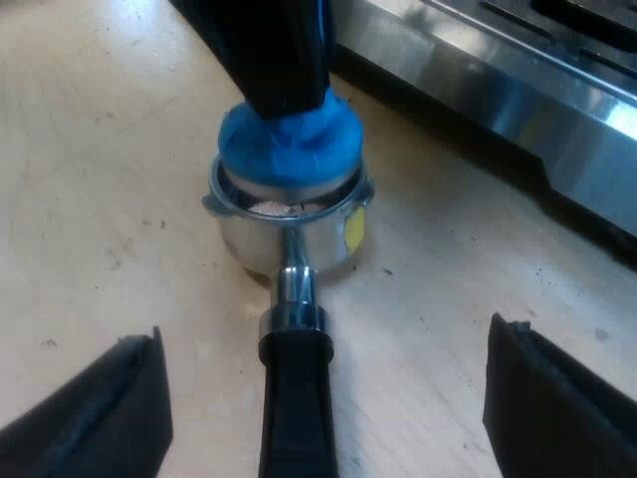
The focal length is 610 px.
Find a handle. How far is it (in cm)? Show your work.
Location: (297, 442)
Edge pixels: (265, 403), (330, 403)
Size in the image = 330 - 265 = 65 px
Real size ~ 2.0 cm
Distance from the camera = focal length * real size / size in the image = 610 * 2.0 / 65 = 18.8 cm
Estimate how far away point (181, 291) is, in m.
0.240
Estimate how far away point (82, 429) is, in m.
0.078
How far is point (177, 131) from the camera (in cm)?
29.8
